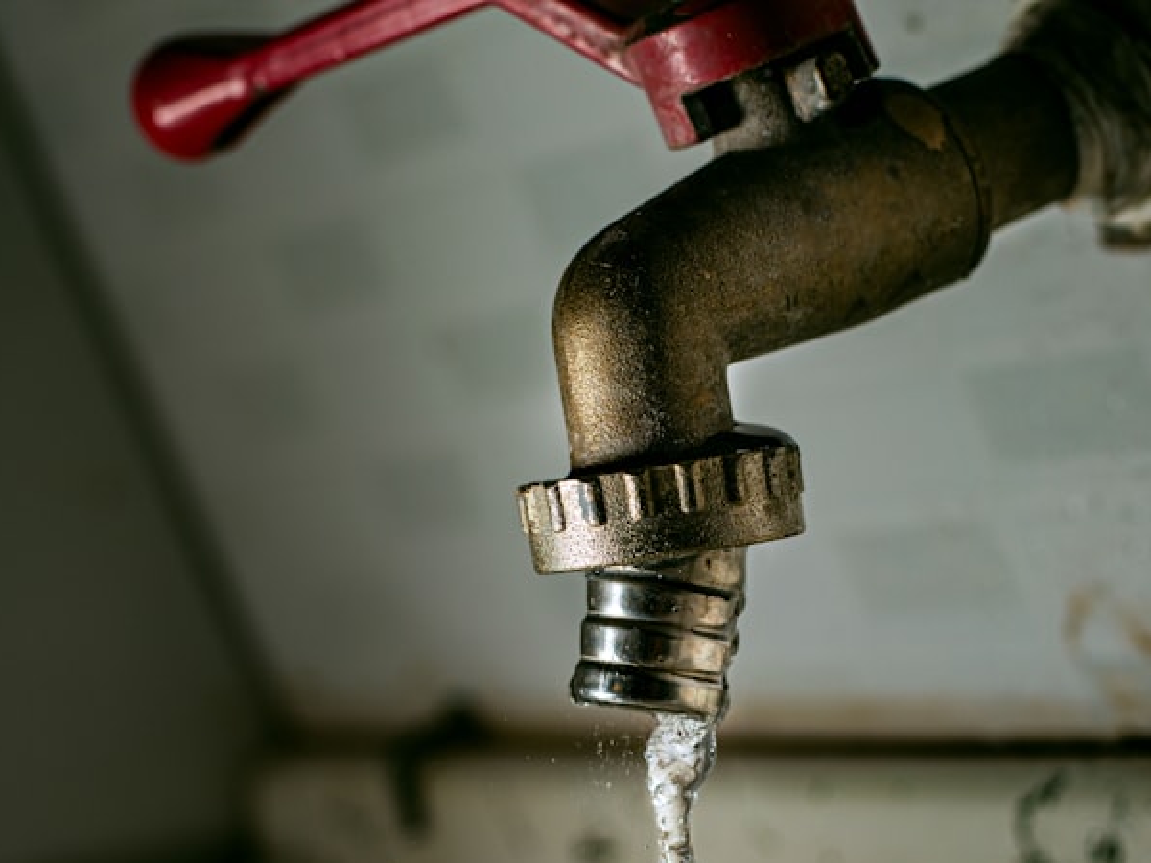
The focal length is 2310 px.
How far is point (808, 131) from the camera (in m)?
0.26
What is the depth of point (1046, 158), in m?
0.28
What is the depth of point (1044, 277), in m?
0.34
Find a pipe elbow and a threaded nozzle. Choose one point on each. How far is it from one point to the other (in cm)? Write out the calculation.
Pipe elbow: at (758, 269), depth ≈ 25.4 cm
Threaded nozzle: at (662, 635), depth ≈ 25.3 cm
Gap in the image plane ≈ 4.2 cm
Depth gap = 25.4 − 25.3 = 0.1 cm
Distance = √(gap in the image plane² + depth gap²) = √(4.2² + 0.1²) = 4.2 cm
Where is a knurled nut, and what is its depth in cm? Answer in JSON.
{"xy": [666, 505], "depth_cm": 24.4}
